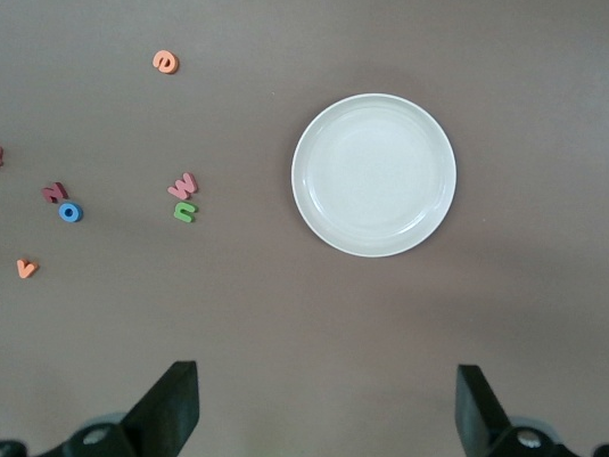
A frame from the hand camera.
The arm's lateral step to align the jaws with the beige plate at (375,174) is 3.3 cm to the right.
The beige plate appears at a camera distance of 55.1 cm.
